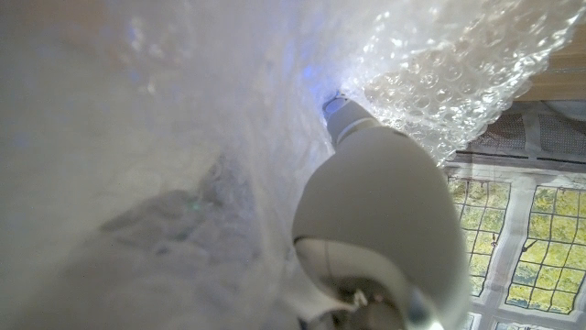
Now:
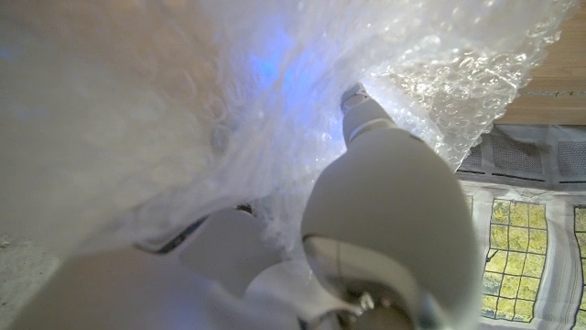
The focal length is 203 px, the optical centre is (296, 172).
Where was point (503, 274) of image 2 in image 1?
[541, 265]
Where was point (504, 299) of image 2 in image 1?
[541, 290]
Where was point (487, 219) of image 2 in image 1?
[527, 207]
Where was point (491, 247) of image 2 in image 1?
[529, 237]
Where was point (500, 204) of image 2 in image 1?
[544, 192]
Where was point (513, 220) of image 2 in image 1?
[559, 209]
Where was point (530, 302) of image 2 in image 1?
[571, 294]
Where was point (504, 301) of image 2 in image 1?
[539, 291]
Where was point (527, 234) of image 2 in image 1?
[575, 224]
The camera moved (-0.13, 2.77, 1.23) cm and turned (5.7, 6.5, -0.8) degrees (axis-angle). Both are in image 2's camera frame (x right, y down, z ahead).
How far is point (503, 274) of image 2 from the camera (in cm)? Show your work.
Match in image 1: (541, 265)
Lens distortion: small, but non-square pixels can throw off triangulation
Depth by eye ≈ 61.3 cm
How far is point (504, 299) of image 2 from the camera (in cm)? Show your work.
Match in image 1: (541, 290)
Lens distortion: small, but non-square pixels can throw off triangulation
Depth by eye ≈ 62.1 cm
